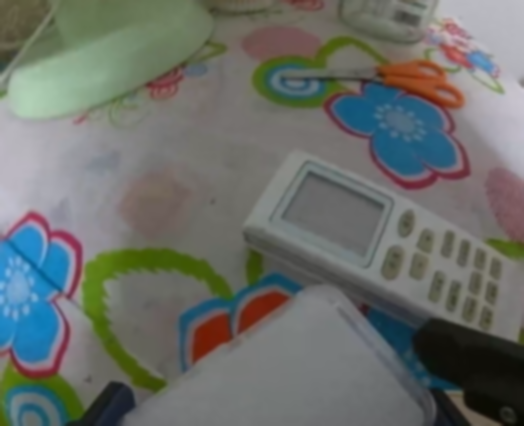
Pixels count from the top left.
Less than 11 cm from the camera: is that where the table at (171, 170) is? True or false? False
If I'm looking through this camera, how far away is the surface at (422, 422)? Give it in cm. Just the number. 7.1
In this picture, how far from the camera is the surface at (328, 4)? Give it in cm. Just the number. 27.4
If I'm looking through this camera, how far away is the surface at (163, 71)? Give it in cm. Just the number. 20.3
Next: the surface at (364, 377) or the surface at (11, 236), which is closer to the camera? surface at (364, 377)
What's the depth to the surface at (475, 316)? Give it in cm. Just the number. 10.4
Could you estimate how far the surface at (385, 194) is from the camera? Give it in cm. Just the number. 13.1
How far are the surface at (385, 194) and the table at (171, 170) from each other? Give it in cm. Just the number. 9.8
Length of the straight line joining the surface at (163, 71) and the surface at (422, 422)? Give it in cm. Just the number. 22.8
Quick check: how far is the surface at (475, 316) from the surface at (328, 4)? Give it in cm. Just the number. 29.4
